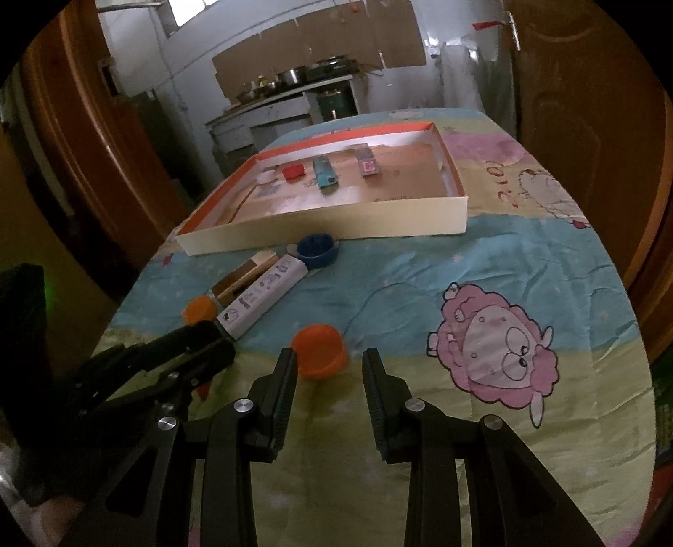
Depth of pixel (444, 344) from the viewer? (Unit: centimeters) Digits only. Answer: 13.0
What's the camera depth reading for pixel (481, 97)? (Unit: centimeters) Digits only. Answer: 102.1
For this image, is pixel (272, 218) less than 10 centimeters away from the camera? Answer: No
what depth is pixel (198, 236) at
(Unit: centimeters) Digits only. Answer: 25.0
